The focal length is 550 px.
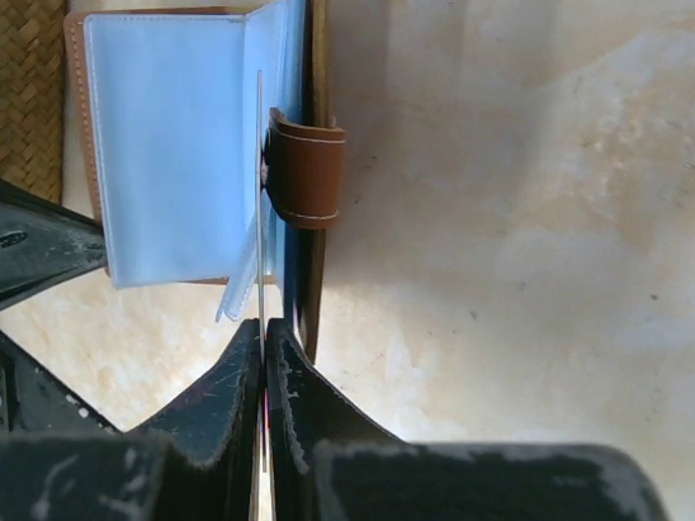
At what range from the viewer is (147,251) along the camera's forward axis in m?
0.192

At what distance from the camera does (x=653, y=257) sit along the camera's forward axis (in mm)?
148

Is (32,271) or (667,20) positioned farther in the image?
(32,271)

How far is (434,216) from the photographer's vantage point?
179 millimetres

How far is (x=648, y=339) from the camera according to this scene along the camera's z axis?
153 mm

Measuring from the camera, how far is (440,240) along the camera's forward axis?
0.590 ft

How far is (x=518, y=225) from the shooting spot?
0.543 ft

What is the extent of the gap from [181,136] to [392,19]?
0.077 m

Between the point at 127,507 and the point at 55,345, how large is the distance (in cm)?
37.9

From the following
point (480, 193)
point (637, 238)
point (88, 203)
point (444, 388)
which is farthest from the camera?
point (88, 203)

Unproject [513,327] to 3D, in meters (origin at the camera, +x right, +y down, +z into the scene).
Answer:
(0.049, 0.020, 0.173)

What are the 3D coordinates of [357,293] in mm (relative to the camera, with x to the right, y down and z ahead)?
(3, 12, 203)

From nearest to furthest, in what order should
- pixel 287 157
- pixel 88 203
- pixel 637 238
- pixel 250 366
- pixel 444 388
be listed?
pixel 250 366 < pixel 287 157 < pixel 637 238 < pixel 444 388 < pixel 88 203

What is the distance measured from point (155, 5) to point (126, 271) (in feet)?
0.406

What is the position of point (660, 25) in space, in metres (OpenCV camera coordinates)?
(0.073, -0.055, 0.137)

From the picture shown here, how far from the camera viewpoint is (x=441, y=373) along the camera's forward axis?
0.621ft

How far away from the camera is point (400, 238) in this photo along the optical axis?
188mm

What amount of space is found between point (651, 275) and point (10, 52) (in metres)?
0.284

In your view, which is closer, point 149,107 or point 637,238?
point 637,238

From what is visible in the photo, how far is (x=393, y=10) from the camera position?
173 millimetres

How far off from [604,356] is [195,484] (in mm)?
144

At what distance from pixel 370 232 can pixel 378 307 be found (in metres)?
0.027

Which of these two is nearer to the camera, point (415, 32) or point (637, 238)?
point (637, 238)
